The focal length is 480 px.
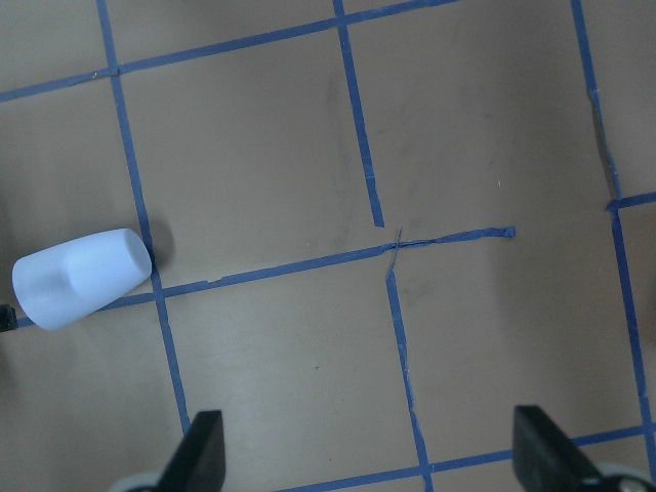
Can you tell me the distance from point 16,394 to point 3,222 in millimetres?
185

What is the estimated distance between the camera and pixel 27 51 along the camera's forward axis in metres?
0.499

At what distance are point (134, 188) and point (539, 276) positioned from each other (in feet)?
1.412

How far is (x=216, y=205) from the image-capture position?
1.635ft

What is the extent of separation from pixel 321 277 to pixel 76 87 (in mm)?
326

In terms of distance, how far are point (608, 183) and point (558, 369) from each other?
19.6 centimetres

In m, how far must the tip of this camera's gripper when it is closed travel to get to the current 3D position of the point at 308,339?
0.342

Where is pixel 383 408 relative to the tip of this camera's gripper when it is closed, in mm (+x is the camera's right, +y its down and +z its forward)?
(45, 110, 338)

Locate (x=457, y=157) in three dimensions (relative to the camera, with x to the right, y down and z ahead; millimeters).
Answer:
(131, -93, 487)

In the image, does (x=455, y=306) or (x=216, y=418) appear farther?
(x=455, y=306)

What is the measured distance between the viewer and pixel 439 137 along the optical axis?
19.20 inches

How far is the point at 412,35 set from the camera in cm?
48.5

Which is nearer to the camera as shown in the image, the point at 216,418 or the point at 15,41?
the point at 216,418

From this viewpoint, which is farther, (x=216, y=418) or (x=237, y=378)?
(x=237, y=378)

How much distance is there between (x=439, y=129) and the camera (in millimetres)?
487

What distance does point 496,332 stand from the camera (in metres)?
0.491

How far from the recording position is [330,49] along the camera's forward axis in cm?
48.9

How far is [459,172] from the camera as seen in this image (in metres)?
0.488

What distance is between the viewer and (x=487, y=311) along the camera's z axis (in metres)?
0.491

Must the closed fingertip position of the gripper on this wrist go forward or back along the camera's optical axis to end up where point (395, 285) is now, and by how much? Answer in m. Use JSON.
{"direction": "forward", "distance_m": 0.333}

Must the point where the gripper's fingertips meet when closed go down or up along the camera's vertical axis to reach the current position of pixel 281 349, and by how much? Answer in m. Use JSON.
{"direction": "down", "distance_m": 0.048}

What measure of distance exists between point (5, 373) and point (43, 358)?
46 millimetres

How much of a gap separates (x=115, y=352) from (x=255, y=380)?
15.3 centimetres

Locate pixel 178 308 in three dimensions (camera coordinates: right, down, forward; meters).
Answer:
(-0.159, 0.064, 0.503)

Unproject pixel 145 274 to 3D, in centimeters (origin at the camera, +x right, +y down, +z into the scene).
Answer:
(-17.9, 2.6, 46.2)
